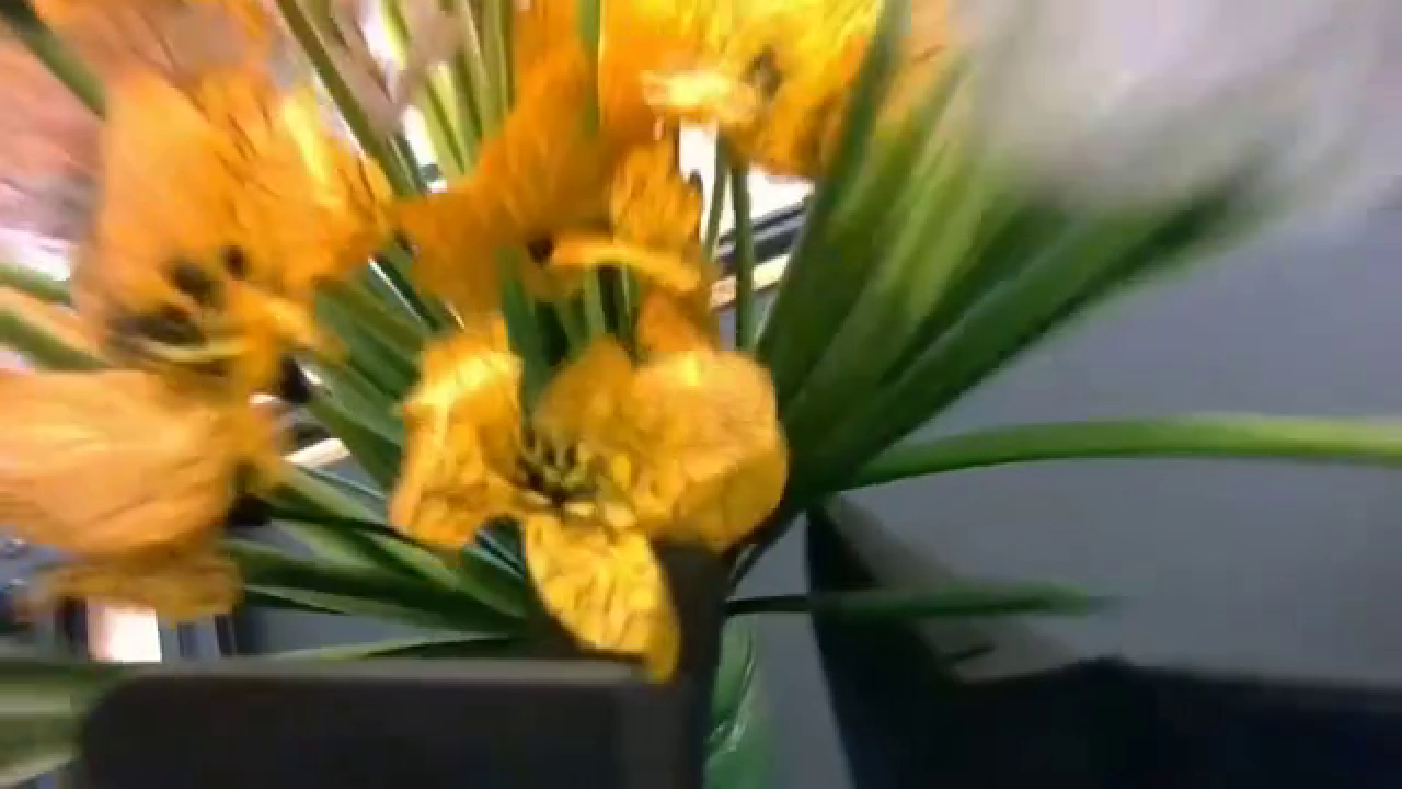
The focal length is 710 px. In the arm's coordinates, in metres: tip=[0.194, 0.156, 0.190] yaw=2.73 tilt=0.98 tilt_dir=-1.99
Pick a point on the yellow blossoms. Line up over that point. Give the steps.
Yellow blossoms: pixel (592, 448)
Spot straight below the gripper: (771, 525)
Gap right in the picture ≈ -0.024 m
Gap up in the picture ≈ -0.003 m
Picture right, in the arm's axes = (cos(yaw), sin(yaw)) = (cos(2.73), sin(2.73)) = (-0.916, 0.400)
Picture up, in the arm's axes = (-sin(yaw), cos(yaw)) = (-0.400, -0.916)
Move = gap right × picture right + gap up × picture up = -0.024 × (-0.916, 0.400) + (-0.003) × (-0.400, -0.916) = (0.023, -0.007) m
Target = tip + move = (0.194, 0.156) + (0.023, -0.007) = (0.217, 0.149) m
Distance to move = √(0.023² + (-0.007)²) = 0.024 m
Lined up before moving (within 0.02 m)? 0.024 ≥ 0.02, so no
